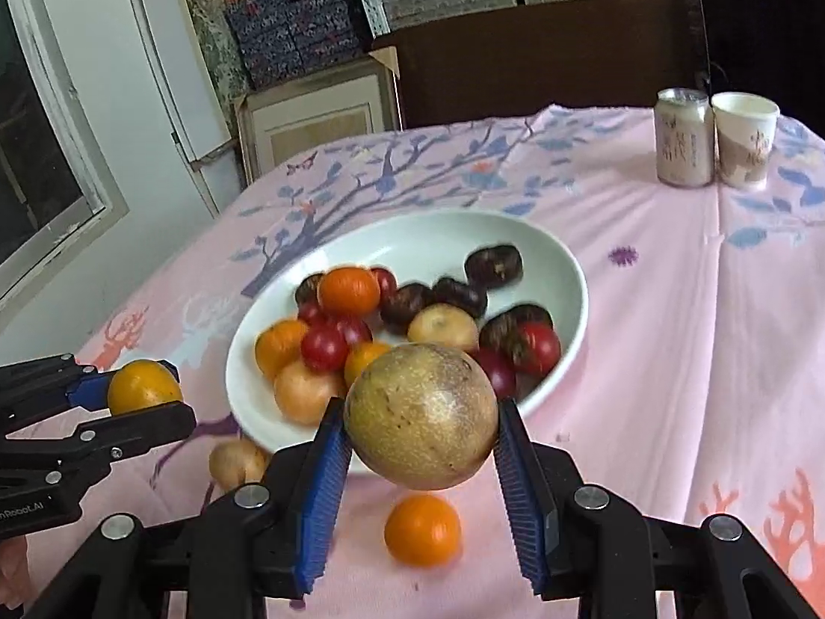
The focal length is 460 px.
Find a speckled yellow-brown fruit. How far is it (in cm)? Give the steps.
Pixel: (421, 416)
Edges: (344, 410), (498, 424)
Size in the image = √((498 − 344)² + (424 − 410)²) = 155 px
True size ≈ 3.8 cm
Distance from the camera = focal length × true size ÷ size in the image = 460 × 3.8 ÷ 155 = 11.3 cm
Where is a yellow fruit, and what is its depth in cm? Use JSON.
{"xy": [236, 462], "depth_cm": 24.2}
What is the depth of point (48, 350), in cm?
99.9
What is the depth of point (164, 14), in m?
1.176
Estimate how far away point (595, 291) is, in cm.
32.6
